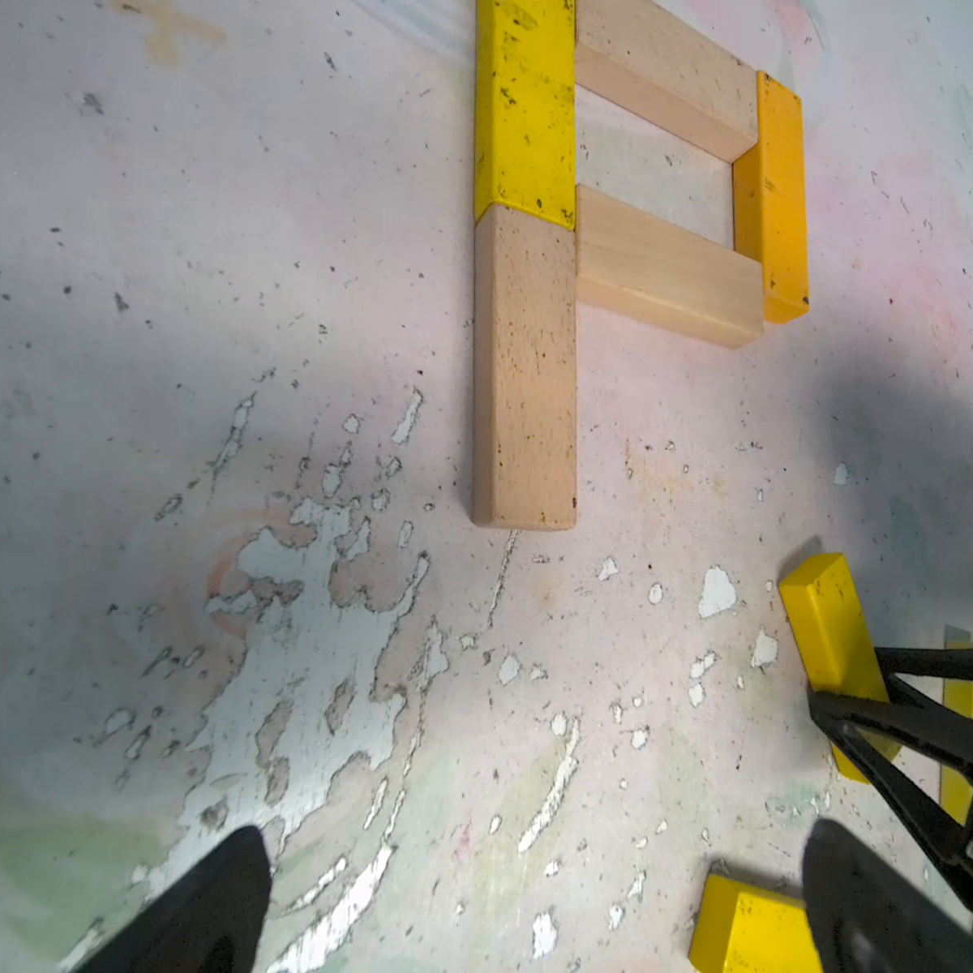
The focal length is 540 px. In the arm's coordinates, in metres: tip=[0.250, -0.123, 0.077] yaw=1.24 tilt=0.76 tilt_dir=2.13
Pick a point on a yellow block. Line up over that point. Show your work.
Yellow block: at (512, 86)
Where the gripper would land: (414, 738)
Gap right in the image ≈ 0.021 m
Gap up in the image ≈ 0.181 m
Image right, in the arm's axes = (cos(yaw), sin(yaw)) = (cos(1.24), sin(1.24)) = (0.325, 0.946)
Image up, in the arm's axes = (-sin(yaw), cos(yaw)) = (-0.946, 0.325)
Move = gap right · image right + gap up · image up = 0.021 · (0.325, 0.946) + 0.181 · (-0.946, 0.325) = (-0.164, 0.079) m
Target = tip + move = (0.250, -0.123) + (-0.164, 0.079) = (0.086, -0.044) m
Distance to move = √((-0.164)² + 0.079²) = 0.182 m
Lined up already (within 0.02 m)? 0.182 ≥ 0.02, so no
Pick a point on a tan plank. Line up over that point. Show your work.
Tan plank: at (523, 332)
Where the gripper would land: (414, 738)
Gap right in the image ≈ 0.026 m
Gap up in the image ≈ 0.108 m
Image right, in the arm's axes = (cos(yaw), sin(yaw)) = (cos(1.24), sin(1.24)) = (0.325, 0.946)
Image up, in the arm's axes = (-sin(yaw), cos(yaw)) = (-0.946, 0.325)
Move = gap right · image right + gap up · image up = 0.026 · (0.325, 0.946) + 0.108 · (-0.946, 0.325) = (-0.094, 0.060) m
Target = tip + move = (0.250, -0.123) + (-0.094, 0.060) = (0.156, -0.063) m
Distance to move = √((-0.094)² + 0.060²) = 0.112 m
Lined up already (within 0.02 m)? 0.112 ≥ 0.02, so no
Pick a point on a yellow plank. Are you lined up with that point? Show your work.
Yellow plank: at (820, 599)
Where the gripper would land: (414, 738)
Gap right in the image ≈ 0.164 m
Gap up in the image ≈ 0.033 m
Image right, in the arm's axes = (cos(yaw), sin(yaw)) = (cos(1.24), sin(1.24)) = (0.325, 0.946)
Image up, in the arm's axes = (-sin(yaw), cos(yaw)) = (-0.946, 0.325)
Move = gap right · image right + gap up · image up = 0.164 · (0.325, 0.946) + 0.033 · (-0.946, 0.325) = (0.022, 0.166) m
Target = tip + move = (0.250, -0.123) + (0.022, 0.166) = (0.272, 0.043) m
Distance to move = √(0.022² + 0.166²) = 0.167 m
Lined up (within 0.02 m)? 0.167 ≥ 0.02, so no
